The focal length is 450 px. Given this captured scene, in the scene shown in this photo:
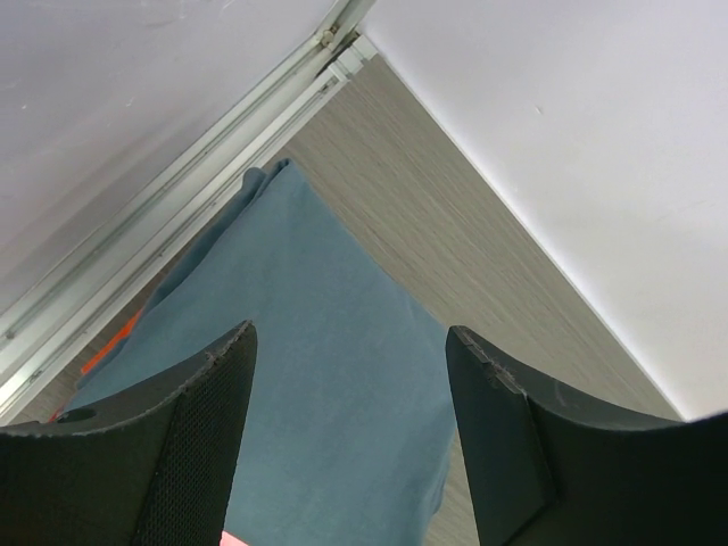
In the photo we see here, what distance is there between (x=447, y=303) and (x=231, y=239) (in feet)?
1.03

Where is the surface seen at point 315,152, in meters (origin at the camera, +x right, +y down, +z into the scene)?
(-0.051, -0.126, 0.461)

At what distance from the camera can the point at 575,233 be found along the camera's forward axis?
0.56m

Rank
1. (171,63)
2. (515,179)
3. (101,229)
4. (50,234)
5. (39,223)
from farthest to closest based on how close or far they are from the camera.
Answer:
(515,179) > (101,229) > (50,234) > (39,223) > (171,63)

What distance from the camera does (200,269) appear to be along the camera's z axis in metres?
0.25

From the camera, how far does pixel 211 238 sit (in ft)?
0.88

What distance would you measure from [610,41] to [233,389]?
421 millimetres

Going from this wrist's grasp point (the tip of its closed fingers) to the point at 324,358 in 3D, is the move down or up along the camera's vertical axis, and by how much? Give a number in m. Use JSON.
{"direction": "down", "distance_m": 0.038}

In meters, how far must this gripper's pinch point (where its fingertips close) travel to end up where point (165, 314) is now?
0.13

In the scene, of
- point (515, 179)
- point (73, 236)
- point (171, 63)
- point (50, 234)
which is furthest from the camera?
point (515, 179)

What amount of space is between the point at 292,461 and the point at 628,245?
0.47m

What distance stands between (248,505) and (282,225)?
0.557ft

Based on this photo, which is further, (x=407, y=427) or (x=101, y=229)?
(x=101, y=229)

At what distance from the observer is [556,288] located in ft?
2.00

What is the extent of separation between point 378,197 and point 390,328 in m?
0.20

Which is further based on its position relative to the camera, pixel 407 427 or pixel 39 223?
pixel 407 427

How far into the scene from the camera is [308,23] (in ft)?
1.45

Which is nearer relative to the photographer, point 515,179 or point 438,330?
point 438,330

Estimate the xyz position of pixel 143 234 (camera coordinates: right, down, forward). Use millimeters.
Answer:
(-204, -37, 409)

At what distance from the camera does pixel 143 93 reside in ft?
0.81

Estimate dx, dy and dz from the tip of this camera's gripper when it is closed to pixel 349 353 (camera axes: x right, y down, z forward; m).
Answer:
(-0.007, 0.036, 0.164)

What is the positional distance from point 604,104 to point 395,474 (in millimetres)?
380

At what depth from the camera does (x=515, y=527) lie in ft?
0.28

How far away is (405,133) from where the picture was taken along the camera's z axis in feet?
1.69

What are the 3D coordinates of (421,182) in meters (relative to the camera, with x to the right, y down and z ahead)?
(0.065, -0.108, 0.519)

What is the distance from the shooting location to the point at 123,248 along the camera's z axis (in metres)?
0.40

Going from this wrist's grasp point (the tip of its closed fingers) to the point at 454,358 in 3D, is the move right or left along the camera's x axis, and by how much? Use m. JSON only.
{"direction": "right", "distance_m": 0.031}
